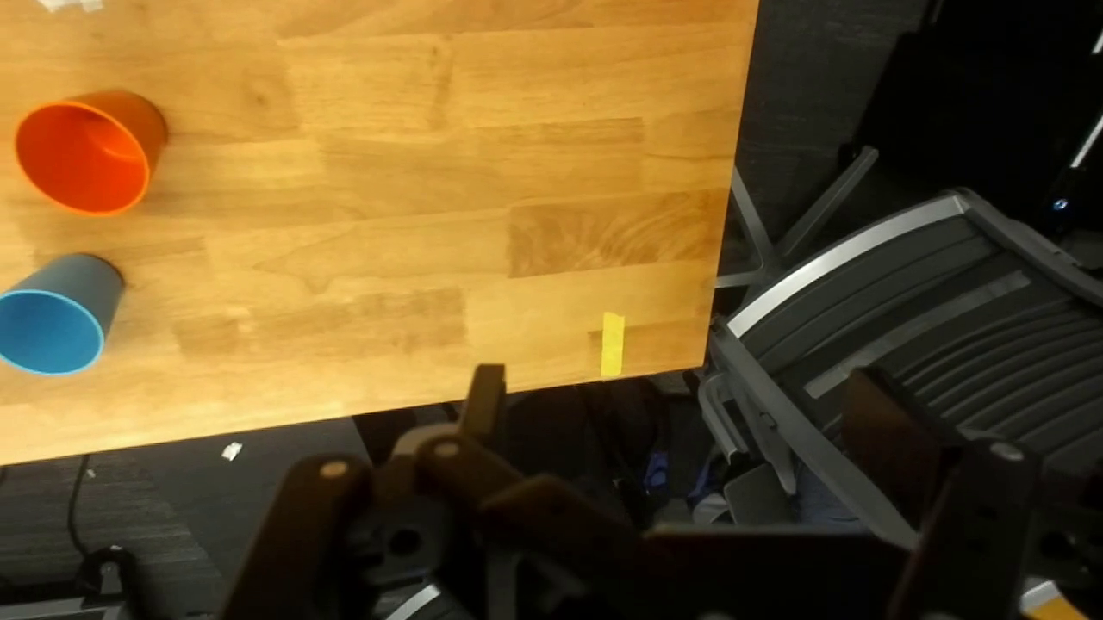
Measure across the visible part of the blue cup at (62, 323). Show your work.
Actual span ≈ 9.5 cm
Edges: (62, 257), (62, 375)
Span in pixels = 375 - 257 = 118 px
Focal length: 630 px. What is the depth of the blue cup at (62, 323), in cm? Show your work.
Distance = focal length * actual span / span in pixels = 630 * 9.5 / 118 = 50.7 cm
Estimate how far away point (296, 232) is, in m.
0.561
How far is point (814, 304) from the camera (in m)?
0.979
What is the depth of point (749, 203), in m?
1.363
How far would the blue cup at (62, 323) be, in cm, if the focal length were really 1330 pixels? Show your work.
Distance = focal length * actual span / span in pixels = 1330 * 9.5 / 118 = 107.1 cm
